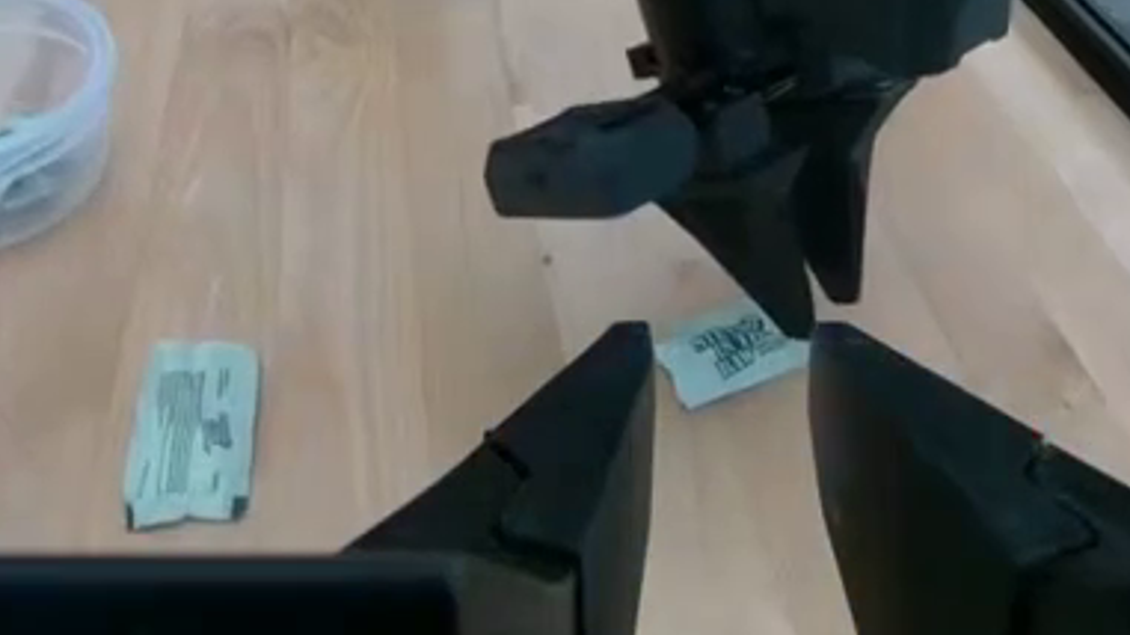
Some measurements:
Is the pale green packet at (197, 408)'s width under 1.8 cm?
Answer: No.
